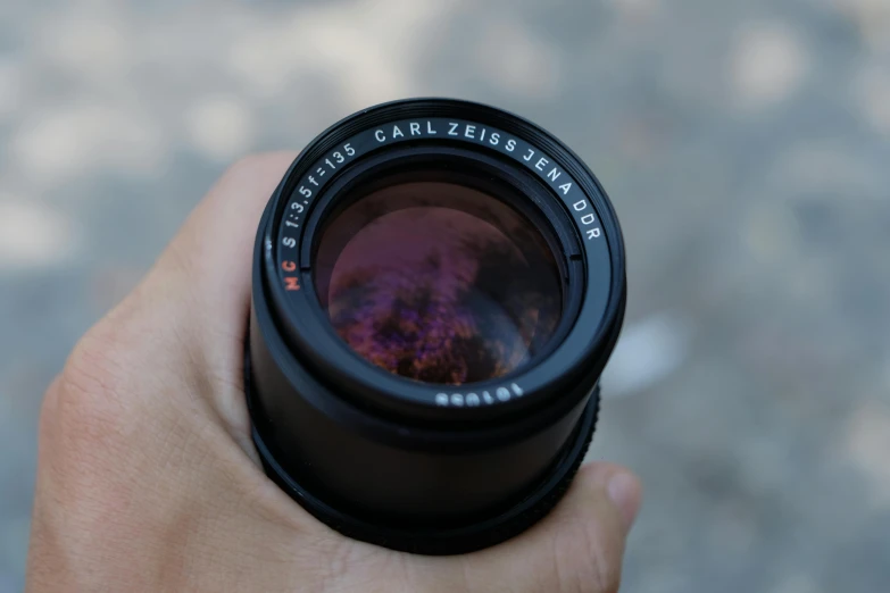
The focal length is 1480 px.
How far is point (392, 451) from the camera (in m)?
0.212
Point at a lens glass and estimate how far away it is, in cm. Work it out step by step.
Location: (439, 281)
Edges: (316, 249), (559, 315)
Size in pixels = sqrt((559 - 316)^2 + (315 - 249)^2) = 252 px
Actual size ≈ 4.1 cm
Depth = focal length * actual size / size in pixels = 1480 * 4.1 / 252 = 24.1 cm
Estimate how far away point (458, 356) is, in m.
0.239
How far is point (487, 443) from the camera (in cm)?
21.2
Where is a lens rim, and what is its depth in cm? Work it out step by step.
Location: (572, 245)
Edges: (265, 259), (623, 286)
Size in pixels = sqrt((623 - 265)^2 + (286 - 259)^2) = 359 px
Actual size ≈ 5.3 cm
Depth = focal length * actual size / size in pixels = 1480 * 5.3 / 359 = 21.8 cm
